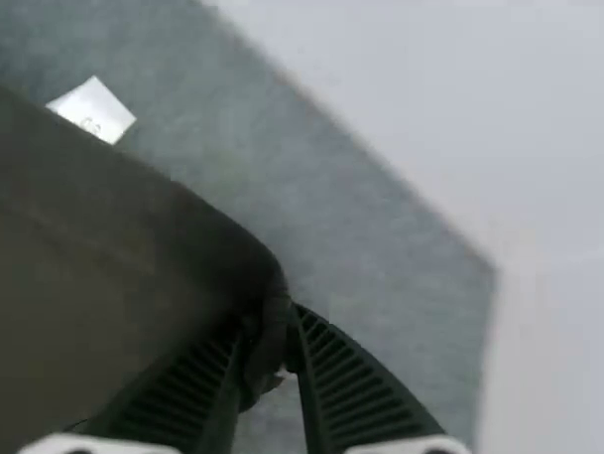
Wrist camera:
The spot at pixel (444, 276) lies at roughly 56 centimetres from the camera.
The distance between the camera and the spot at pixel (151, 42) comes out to 38 centimetres.
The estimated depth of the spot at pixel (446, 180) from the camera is 55 centimetres.
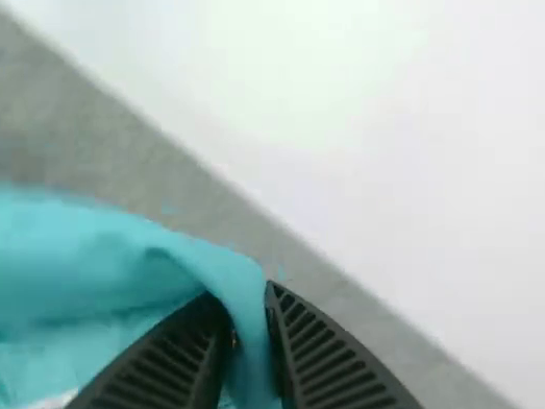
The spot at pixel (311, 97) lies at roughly 40 centimetres from the camera.
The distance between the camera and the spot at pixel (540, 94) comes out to 34 centimetres.
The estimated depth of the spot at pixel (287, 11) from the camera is 36 centimetres.
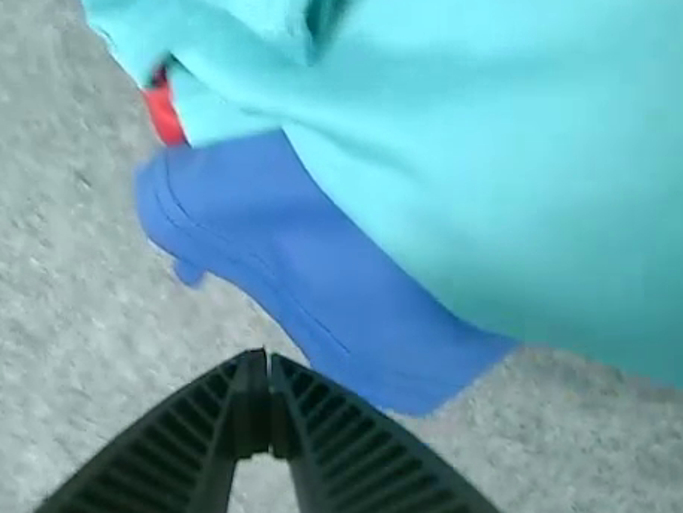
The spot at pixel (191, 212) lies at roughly 22 centimetres from the camera.
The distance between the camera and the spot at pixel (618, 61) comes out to 16 centimetres.
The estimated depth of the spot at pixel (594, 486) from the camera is 25 centimetres.
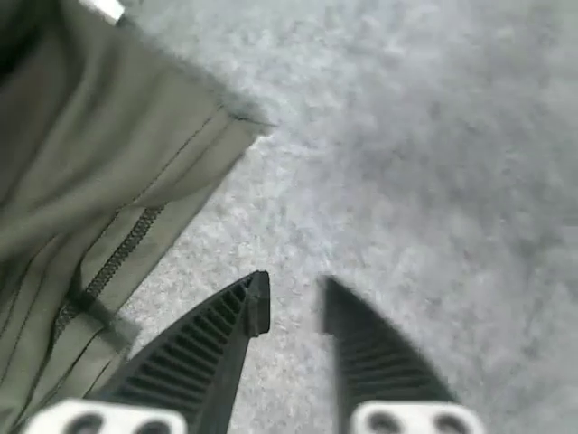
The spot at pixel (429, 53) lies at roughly 17 centimetres from the camera.
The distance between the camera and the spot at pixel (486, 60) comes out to 17 centimetres.
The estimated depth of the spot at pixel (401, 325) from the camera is 19 centimetres.
